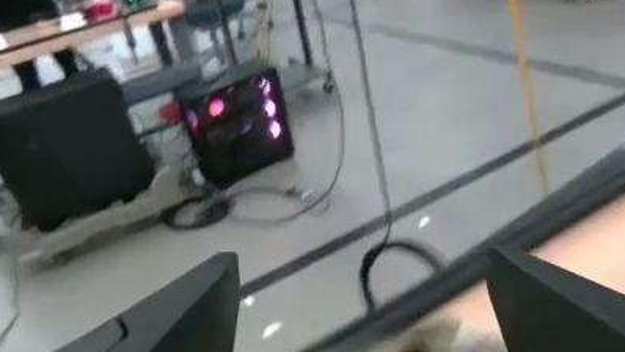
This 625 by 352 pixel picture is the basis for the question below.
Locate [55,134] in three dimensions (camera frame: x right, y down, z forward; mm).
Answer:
(-1041, -169, 2054)

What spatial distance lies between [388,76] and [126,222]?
2.02m

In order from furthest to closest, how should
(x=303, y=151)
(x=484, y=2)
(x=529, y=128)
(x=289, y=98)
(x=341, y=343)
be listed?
1. (x=484, y=2)
2. (x=289, y=98)
3. (x=303, y=151)
4. (x=529, y=128)
5. (x=341, y=343)

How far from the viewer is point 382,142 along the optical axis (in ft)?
8.71

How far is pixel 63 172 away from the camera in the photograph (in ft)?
6.96

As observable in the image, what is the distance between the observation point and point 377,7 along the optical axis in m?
5.18

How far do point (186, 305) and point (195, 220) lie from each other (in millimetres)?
2274

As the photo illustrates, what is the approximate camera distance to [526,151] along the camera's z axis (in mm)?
2302

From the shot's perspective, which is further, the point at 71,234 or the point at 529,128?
the point at 529,128

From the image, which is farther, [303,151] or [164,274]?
[303,151]

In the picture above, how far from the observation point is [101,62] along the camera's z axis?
108.32 inches

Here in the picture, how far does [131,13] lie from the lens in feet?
7.50

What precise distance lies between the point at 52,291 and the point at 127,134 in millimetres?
714

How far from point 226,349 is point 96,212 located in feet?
7.61

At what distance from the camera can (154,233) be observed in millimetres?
2291

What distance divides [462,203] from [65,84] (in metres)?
1.69

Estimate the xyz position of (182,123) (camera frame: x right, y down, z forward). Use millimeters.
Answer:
(-631, -256, 2476)

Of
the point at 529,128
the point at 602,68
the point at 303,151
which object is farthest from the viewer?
the point at 602,68

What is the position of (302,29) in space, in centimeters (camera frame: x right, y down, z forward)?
(-6.9, -98.3, 341.2)

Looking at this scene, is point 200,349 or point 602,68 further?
point 602,68

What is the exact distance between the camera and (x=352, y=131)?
2833 millimetres

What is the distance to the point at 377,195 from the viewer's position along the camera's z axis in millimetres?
2219

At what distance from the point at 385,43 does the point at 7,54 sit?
2.83m
